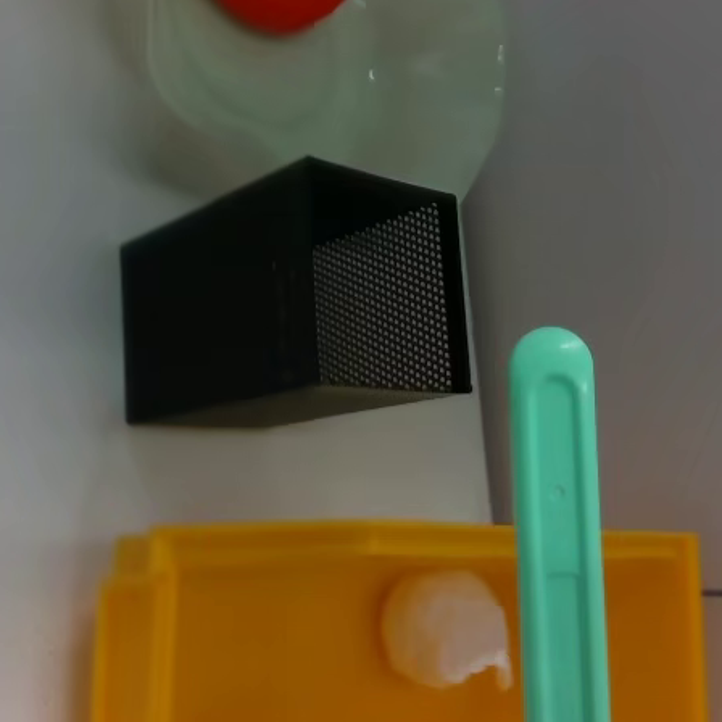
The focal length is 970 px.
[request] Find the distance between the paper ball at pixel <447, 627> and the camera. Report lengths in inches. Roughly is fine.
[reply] 16
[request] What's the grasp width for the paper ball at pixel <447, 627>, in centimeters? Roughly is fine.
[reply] 6
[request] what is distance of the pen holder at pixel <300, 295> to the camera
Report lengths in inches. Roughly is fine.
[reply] 12
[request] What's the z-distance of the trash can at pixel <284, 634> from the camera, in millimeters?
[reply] 402
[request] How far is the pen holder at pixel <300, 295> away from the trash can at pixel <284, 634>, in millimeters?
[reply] 170
